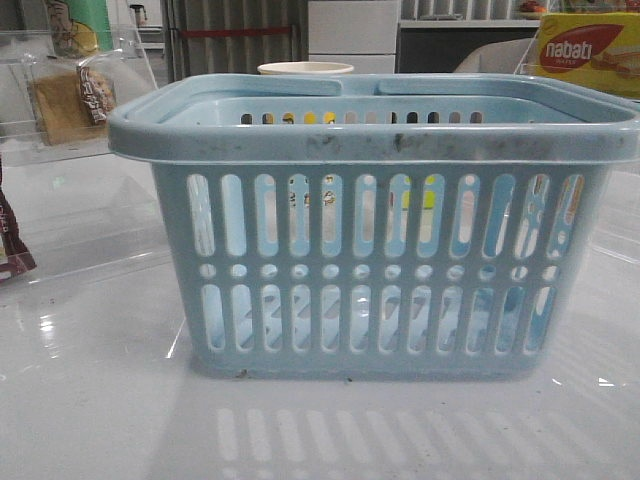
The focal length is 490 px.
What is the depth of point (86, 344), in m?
0.384
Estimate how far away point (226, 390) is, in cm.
33.8
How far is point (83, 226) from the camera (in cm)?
59.8
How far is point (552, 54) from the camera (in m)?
0.634
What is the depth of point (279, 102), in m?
0.451
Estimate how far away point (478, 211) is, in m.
0.281
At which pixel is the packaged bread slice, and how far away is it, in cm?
(73, 91), 53.2 cm
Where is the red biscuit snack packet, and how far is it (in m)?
(16, 257), 0.465 m
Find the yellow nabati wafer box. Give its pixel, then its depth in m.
(596, 49), 0.589 m
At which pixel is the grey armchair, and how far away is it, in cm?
(511, 55), 165.3 cm
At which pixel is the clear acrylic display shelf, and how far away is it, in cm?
(80, 220), 61.6 cm
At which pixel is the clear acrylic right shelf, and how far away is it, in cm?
(530, 57), 65.4 cm
